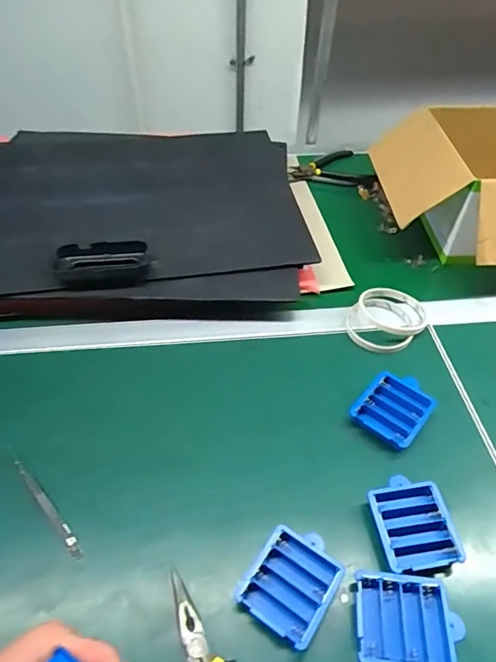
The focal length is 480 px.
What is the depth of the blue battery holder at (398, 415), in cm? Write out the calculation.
Edges: (364, 390), (421, 429)
Actual size ≈ 7.2 cm
Size in the image = √((421 - 364)² + (429 - 390)²) = 69 px
Distance from the camera = focal length × actual size / size in the image = 480 × 7.2 / 69 = 50.1 cm
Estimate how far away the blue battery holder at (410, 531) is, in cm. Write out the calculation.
Edges: (395, 476), (433, 572)
Actual size ≈ 9.1 cm
Size in the image = √((433 - 395)² + (572 - 476)²) = 103 px
Distance from the camera = focal length × actual size / size in the image = 480 × 9.1 / 103 = 42.4 cm
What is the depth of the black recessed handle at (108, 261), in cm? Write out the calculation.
Edges: (53, 267), (152, 263)
Actual size ≈ 12.2 cm
Size in the image = √((152 - 53)² + (267 - 263)²) = 99 px
Distance from the camera = focal length × actual size / size in the image = 480 × 12.2 / 99 = 59.2 cm
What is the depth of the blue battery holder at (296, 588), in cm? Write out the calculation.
Edges: (320, 549), (267, 628)
Actual size ≈ 7.6 cm
Size in the image = √((320 - 267)² + (628 - 549)²) = 95 px
Distance from the camera = focal length × actual size / size in the image = 480 × 7.6 / 95 = 38.4 cm
